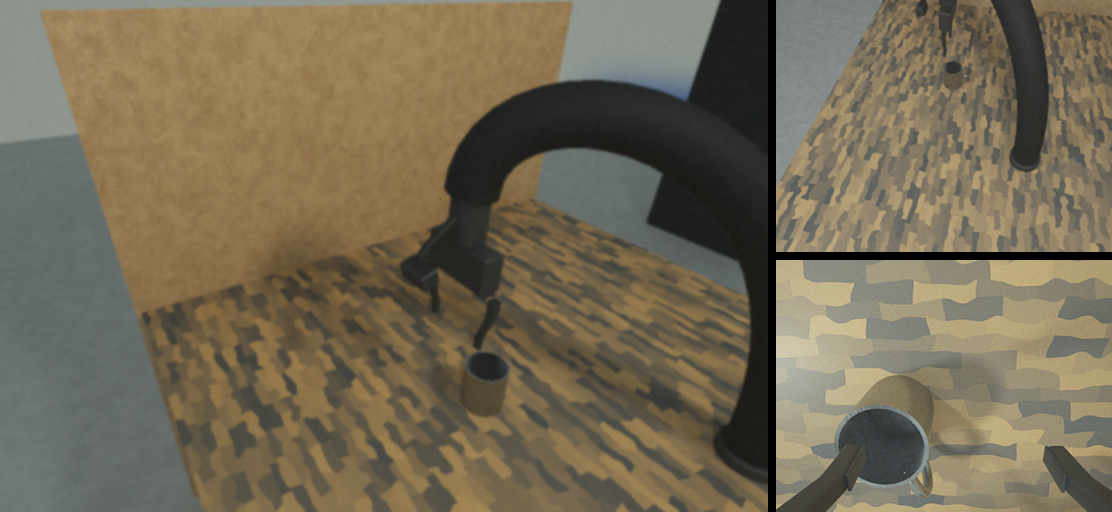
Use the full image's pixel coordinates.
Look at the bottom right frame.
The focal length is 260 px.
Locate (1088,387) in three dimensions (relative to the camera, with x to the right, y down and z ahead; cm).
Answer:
(14.1, 0.2, 25.8)

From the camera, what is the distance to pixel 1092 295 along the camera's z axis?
23.1 cm

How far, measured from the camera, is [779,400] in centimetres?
26.7

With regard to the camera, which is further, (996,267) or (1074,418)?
(1074,418)

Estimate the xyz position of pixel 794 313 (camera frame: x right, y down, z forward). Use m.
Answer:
(-0.137, -0.066, 0.240)

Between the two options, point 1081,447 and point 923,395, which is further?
point 1081,447

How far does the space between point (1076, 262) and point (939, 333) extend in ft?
0.43

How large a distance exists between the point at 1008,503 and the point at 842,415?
0.687 feet

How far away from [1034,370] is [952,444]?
113mm

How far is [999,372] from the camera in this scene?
25.4cm

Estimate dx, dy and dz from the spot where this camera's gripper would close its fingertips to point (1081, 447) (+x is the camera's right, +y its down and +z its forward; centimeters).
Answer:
(14.0, 3.0, 14.0)

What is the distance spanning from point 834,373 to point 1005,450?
192 mm

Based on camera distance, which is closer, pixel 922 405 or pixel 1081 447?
pixel 922 405

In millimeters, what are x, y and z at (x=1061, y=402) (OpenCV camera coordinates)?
(118, 16, 263)

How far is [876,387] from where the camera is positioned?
0.23 metres

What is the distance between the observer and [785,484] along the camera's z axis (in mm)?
299

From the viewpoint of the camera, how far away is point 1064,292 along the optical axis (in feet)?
0.76

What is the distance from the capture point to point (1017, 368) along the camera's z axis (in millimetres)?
253

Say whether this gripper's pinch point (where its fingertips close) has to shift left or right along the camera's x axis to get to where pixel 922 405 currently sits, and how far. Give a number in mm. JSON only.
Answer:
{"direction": "left", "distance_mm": 23}

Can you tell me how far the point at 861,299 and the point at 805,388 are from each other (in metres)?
0.11

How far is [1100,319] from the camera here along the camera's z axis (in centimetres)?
23.8

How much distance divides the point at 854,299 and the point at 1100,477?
31.4 cm

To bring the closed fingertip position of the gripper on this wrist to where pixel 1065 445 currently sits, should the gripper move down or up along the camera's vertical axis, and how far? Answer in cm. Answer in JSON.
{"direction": "down", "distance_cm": 2.8}

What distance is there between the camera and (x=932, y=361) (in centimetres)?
25.2

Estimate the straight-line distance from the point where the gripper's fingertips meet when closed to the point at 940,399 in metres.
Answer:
0.13
